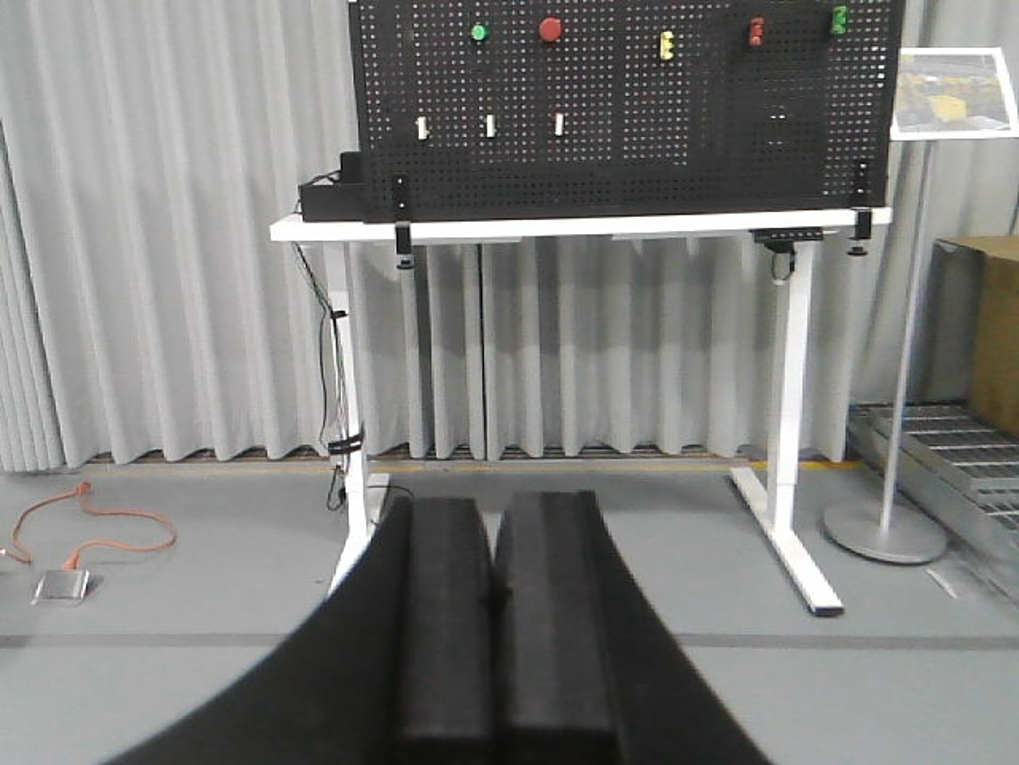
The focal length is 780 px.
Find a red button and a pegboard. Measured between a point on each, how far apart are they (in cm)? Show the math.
Red button: at (550, 31), depth ≈ 139.0 cm
Pegboard: at (503, 123), depth ≈ 144.6 cm
Gap in the image plane ≈ 16.6 cm
Depth gap = 144.6 − 139.0 = 5.6 cm
Total distance = √(gap in the image plane² + depth gap²) = √(16.6² + 5.6²) = 17.5 cm
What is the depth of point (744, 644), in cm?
156.7
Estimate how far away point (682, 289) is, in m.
2.236
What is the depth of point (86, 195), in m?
2.203
